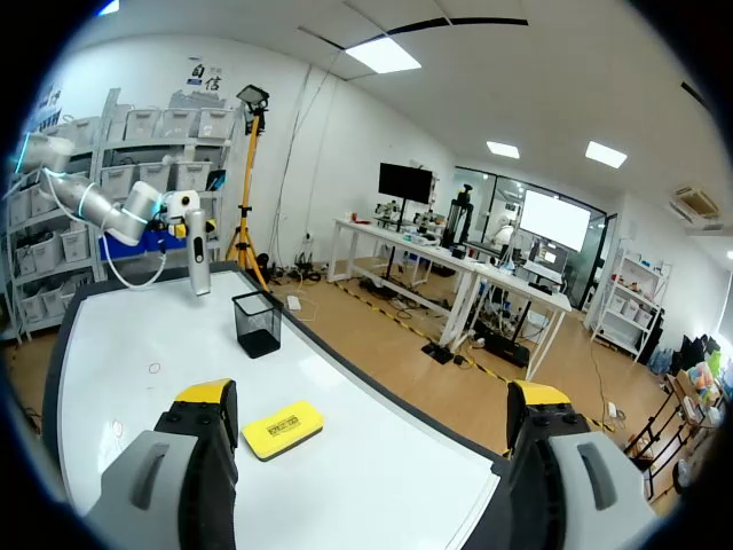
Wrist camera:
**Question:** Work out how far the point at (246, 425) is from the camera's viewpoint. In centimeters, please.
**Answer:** 24 cm

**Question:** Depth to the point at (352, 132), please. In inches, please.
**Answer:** 115 in

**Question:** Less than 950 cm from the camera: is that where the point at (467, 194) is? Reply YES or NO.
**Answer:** YES

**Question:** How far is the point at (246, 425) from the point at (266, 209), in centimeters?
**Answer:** 263 cm

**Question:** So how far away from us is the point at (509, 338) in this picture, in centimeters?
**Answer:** 224 cm

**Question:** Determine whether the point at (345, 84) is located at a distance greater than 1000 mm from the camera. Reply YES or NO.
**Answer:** YES

